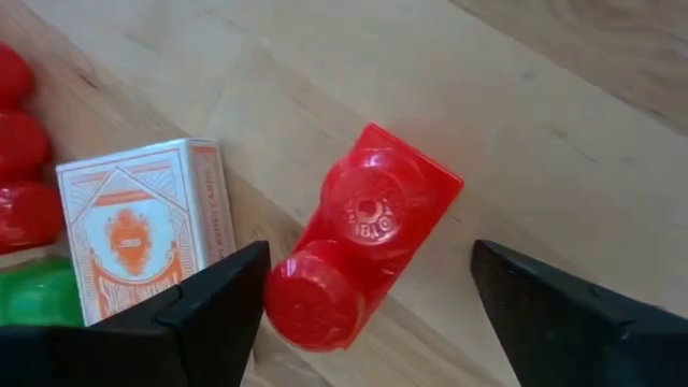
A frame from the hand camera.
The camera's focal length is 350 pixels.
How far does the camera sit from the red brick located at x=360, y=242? about 8.9 centimeters
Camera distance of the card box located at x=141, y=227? about 12.8 centimeters
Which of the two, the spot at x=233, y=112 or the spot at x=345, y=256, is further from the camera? the spot at x=233, y=112
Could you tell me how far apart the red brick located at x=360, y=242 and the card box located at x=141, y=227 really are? about 8.9 centimeters
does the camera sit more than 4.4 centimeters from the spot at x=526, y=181 yep
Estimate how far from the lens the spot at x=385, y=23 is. about 11.0 centimeters
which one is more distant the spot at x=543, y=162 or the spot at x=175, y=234 the spot at x=175, y=234
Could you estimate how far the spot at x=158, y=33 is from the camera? about 13.5 centimeters
